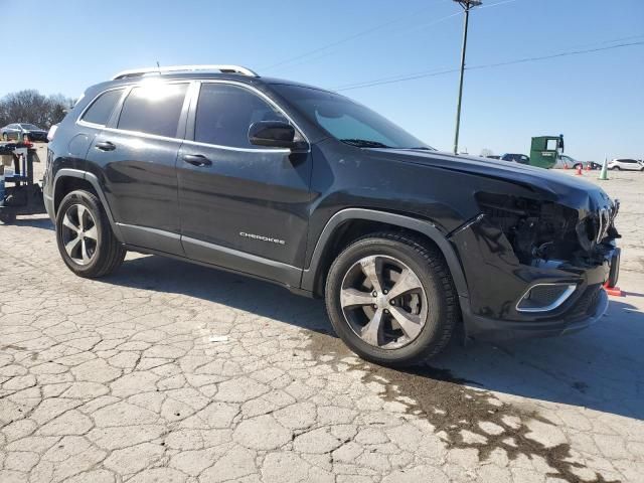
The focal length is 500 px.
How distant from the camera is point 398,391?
9.46 feet

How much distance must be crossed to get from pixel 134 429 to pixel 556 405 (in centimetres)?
226

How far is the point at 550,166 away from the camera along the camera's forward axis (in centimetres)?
2794

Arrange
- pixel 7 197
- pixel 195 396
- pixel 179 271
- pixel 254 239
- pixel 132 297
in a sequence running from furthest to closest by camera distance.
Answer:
pixel 7 197
pixel 179 271
pixel 132 297
pixel 254 239
pixel 195 396

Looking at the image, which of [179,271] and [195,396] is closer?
[195,396]

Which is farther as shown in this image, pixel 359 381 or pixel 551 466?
pixel 359 381

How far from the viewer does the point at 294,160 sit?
338 centimetres

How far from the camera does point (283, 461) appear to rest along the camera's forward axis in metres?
2.20

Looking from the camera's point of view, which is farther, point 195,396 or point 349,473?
point 195,396

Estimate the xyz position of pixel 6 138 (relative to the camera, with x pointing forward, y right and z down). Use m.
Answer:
(34.19, -21.50, -7.03)

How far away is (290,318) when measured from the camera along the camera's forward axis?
13.2ft

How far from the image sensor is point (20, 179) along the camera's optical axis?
7.88 metres

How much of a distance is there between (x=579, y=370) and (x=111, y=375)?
293 centimetres

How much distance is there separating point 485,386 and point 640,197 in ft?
44.8

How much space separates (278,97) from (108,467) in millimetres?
2578

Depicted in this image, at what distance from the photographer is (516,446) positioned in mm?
2395

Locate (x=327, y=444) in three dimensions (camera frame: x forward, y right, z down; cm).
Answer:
(234, 3, 95)

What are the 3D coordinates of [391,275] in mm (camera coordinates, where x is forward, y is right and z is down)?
(3109, 433, 209)

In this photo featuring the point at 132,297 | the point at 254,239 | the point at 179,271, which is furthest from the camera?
the point at 179,271

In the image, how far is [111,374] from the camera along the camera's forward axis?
9.58 feet

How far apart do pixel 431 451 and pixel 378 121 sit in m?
2.88

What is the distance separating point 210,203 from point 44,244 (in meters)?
3.85

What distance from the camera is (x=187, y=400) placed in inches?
105
